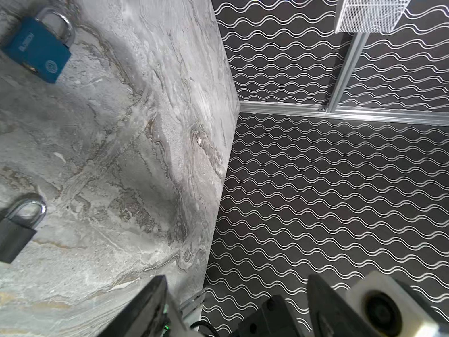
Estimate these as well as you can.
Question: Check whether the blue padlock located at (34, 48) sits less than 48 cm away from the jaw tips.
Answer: yep

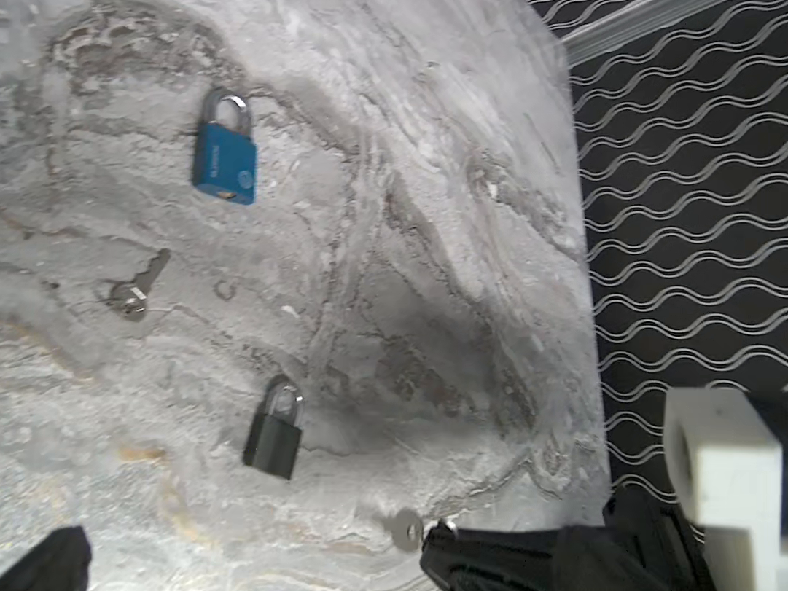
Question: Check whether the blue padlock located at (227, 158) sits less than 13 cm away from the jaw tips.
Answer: nope

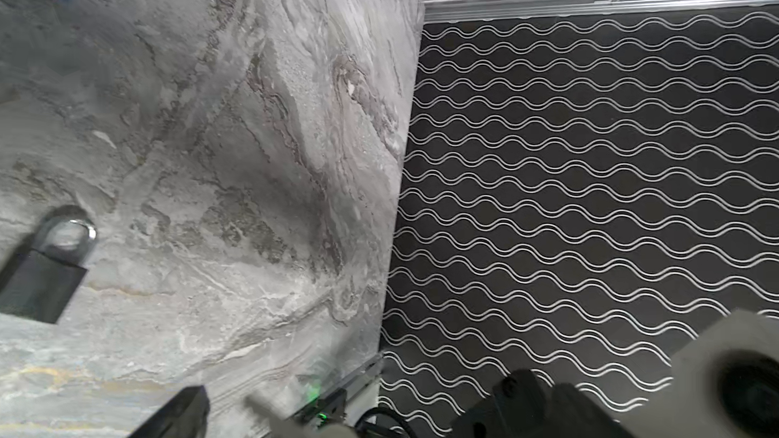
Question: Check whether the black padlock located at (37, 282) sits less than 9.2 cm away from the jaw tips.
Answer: nope

